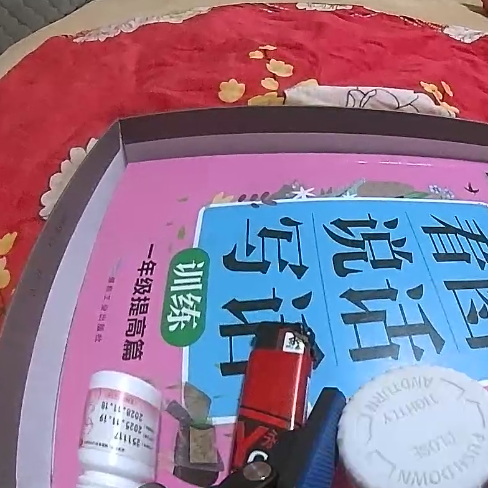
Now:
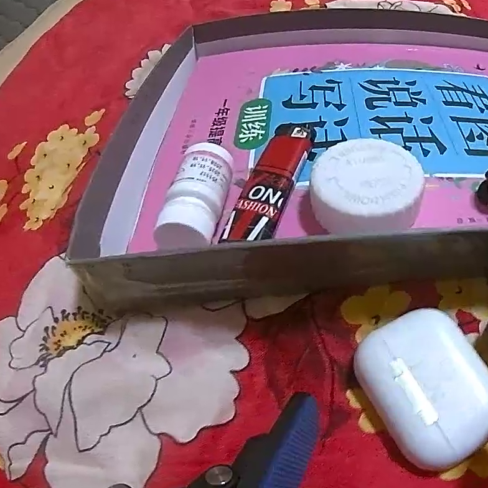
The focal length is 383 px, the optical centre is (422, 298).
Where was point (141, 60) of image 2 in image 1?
[63, 161]
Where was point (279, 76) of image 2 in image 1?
[221, 207]
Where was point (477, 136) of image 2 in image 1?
[480, 311]
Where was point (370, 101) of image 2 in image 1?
[339, 261]
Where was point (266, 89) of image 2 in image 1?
[203, 232]
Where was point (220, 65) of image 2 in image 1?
[149, 181]
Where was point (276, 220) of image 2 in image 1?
out of view
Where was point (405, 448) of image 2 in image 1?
out of view
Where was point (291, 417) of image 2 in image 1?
on the gripper
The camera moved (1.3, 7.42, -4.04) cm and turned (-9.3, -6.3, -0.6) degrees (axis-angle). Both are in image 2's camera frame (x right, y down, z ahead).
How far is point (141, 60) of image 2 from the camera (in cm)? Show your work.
Same point in image 1: (63, 161)
Lens distortion: too large to triangulate
Depth by eye ≈ 19.2 cm
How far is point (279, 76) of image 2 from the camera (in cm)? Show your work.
Same point in image 1: (221, 207)
Lens distortion: too large to triangulate
Depth by eye ≈ 21.2 cm
